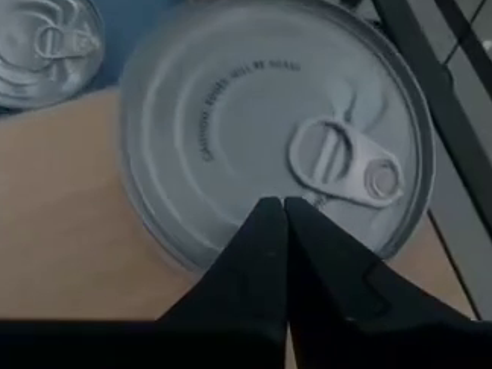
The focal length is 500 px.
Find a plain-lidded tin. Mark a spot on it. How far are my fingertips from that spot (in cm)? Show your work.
Where the fingertips would meet: pixel (279, 218), depth ≈ 10.9 cm
Plain-lidded tin: pixel (274, 107), depth ≈ 13.2 cm
Ahead = object depth - fingertip depth = 13.2 - 10.9 = 2.3 cm
Right of the fingertips ≈ 0.1 cm
Down from the fingertips ≈ -2.6 cm
Total distance = sqrt(ahead^2 + right^2 + down^2) = sqrt(2.3^2 + 0.1^2 + (-2.6)^2) = 3.5 cm
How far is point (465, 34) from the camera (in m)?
1.44
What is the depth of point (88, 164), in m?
0.15
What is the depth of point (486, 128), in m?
1.35
